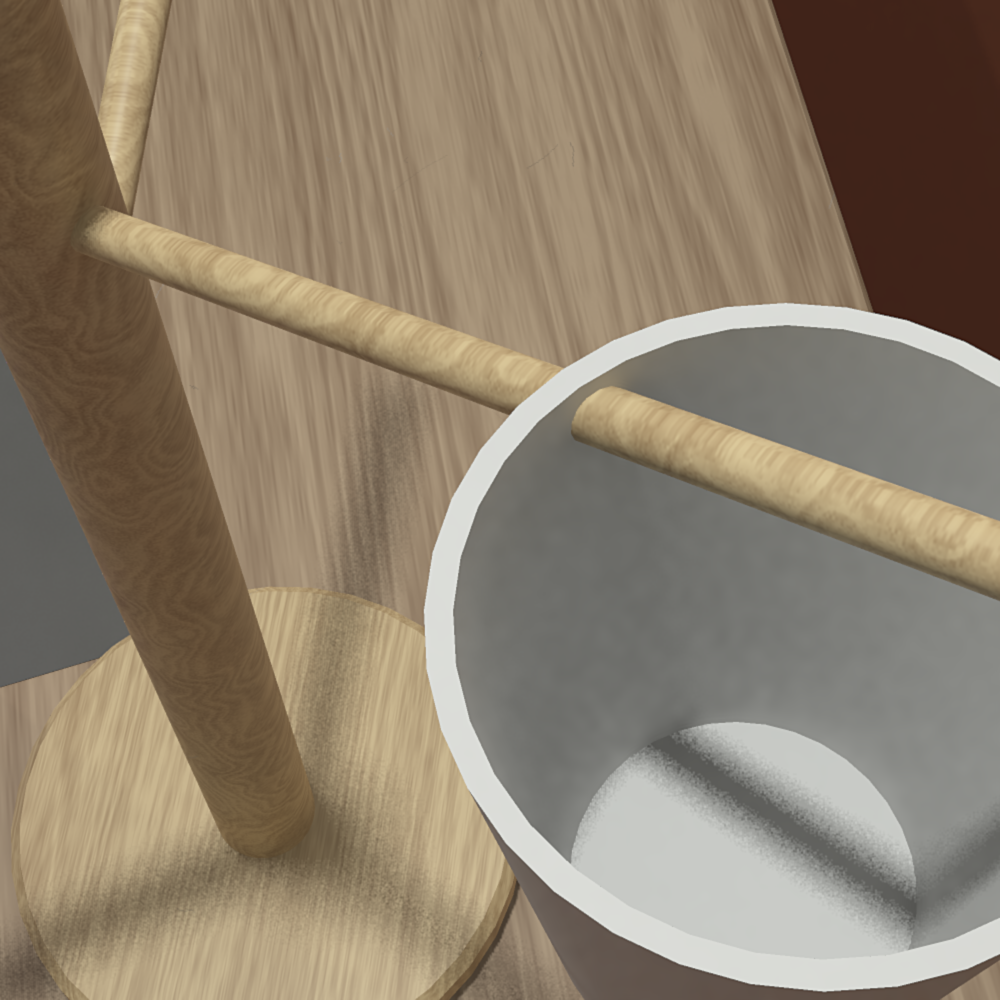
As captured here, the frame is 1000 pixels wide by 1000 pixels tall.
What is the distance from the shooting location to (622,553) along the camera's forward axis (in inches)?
9.56

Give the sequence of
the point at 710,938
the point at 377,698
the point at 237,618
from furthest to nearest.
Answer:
the point at 377,698, the point at 237,618, the point at 710,938

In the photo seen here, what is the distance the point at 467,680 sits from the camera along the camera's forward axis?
0.669 feet

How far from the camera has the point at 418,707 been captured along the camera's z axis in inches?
20.17

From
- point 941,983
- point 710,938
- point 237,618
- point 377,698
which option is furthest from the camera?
point 377,698

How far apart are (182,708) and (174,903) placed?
9.6 cm

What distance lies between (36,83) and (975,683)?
0.142 meters

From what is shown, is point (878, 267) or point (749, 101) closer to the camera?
point (749, 101)

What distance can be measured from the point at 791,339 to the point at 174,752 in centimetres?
32.4

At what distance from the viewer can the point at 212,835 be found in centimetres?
49.6

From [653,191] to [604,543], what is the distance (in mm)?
390

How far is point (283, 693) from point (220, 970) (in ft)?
0.248

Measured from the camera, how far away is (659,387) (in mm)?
221

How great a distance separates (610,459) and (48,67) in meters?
0.090

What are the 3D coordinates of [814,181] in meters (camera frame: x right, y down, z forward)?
(0.100, -0.101, 0.613)

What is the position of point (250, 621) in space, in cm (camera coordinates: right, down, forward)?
(-5.1, 2.5, 39.9)

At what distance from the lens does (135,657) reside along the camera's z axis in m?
0.522

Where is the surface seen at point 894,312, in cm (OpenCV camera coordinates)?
(17.7, -8.4, 86.6)

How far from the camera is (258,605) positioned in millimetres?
529

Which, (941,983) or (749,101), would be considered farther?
(749,101)

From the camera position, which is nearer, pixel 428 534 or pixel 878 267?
pixel 428 534

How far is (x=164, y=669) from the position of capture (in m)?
0.396

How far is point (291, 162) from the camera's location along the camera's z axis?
0.624 m
